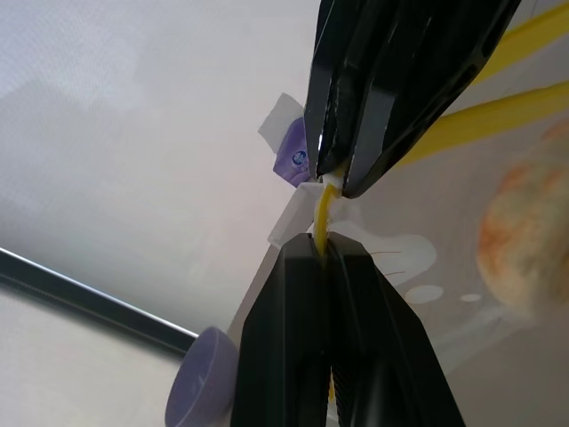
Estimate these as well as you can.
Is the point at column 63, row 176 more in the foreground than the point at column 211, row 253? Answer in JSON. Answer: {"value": true}
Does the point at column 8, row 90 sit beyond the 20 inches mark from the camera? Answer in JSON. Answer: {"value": true}
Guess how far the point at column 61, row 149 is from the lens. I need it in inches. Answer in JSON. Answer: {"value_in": 28.4}
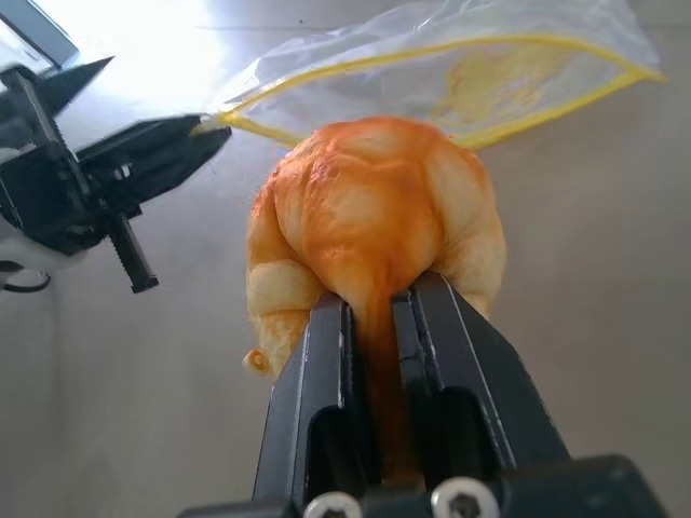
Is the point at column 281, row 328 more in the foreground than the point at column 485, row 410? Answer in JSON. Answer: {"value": false}
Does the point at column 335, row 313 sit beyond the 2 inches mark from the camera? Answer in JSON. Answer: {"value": true}
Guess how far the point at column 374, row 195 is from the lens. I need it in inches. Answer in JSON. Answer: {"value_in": 3.3}
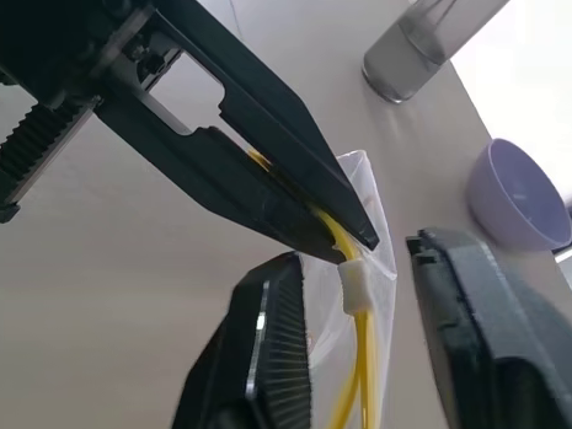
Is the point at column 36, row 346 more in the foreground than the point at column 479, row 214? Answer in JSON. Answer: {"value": true}
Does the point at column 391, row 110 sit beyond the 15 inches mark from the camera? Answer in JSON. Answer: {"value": true}
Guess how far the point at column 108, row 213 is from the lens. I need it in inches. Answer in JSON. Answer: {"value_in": 9.7}
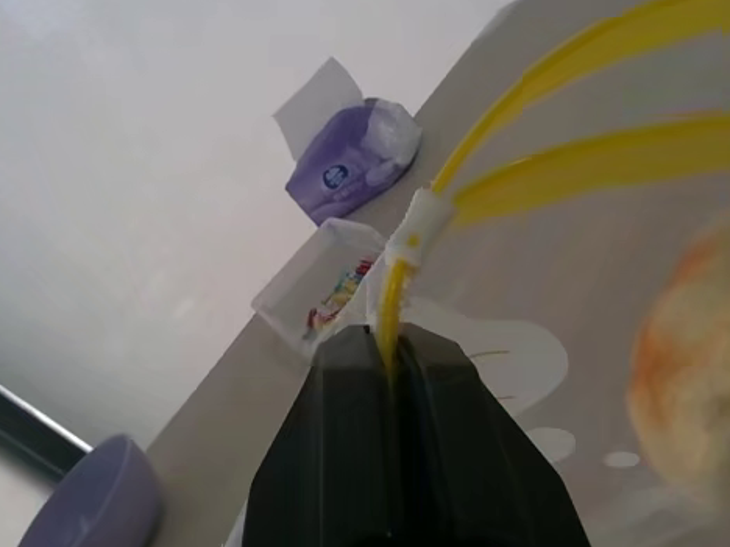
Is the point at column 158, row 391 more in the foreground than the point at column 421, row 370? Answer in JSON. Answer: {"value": false}
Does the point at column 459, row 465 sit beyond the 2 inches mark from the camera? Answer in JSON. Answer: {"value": true}
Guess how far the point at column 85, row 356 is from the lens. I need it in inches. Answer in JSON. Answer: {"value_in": 32.1}
